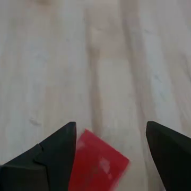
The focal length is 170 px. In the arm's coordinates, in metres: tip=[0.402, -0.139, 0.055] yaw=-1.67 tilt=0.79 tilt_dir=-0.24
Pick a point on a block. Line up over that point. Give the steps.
Block: at (97, 162)
Spot straight below the gripper: (101, 137)
Offset right in the image ~ -0.003 m
Offset up in the image ~ -0.019 m
Image right, in the arm's axes = (cos(yaw), sin(yaw)) = (cos(-1.67), sin(-1.67)) = (-0.099, -0.995)
Image up, in the arm's axes = (-sin(yaw), cos(yaw)) = (0.995, -0.099)
Move = offset right * image right + offset up * image up = -0.003 * (-0.099, -0.995) + (-0.019) * (0.995, -0.099) = (-0.019, 0.005) m
Goal = tip + move = (0.402, -0.139) + (-0.019, 0.005) = (0.383, -0.134) m
Length of the move = sqrt((-0.019)**2 + 0.005**2) = 0.01965 m
Lined up before moving (within 0.02 m)? 0.01965 < 0.02, so yes
